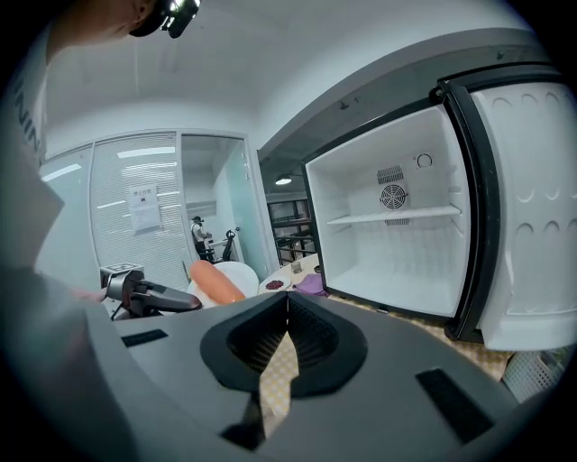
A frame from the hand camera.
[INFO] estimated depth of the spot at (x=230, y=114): 1.4 meters
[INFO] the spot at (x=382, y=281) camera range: 0.3 meters
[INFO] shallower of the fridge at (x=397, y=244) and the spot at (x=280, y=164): the fridge at (x=397, y=244)
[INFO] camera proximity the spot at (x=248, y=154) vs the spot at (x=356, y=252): the spot at (x=356, y=252)
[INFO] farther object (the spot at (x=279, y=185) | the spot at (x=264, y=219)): the spot at (x=279, y=185)
